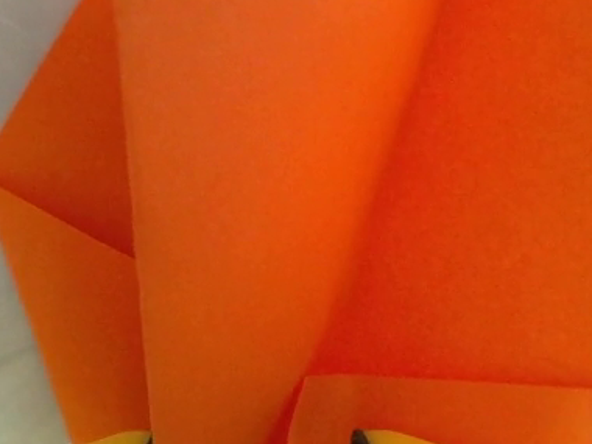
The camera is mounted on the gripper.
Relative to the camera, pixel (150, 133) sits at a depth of 6.9 cm.
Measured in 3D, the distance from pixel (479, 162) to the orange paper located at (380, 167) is 1.7 cm.
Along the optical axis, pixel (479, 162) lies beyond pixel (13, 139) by 2.0 cm.
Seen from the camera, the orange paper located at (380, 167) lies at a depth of 9.9 cm.
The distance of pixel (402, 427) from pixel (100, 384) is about 4.8 cm.
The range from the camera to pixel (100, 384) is 9.4 cm.
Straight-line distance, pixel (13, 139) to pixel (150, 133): 2.6 cm.
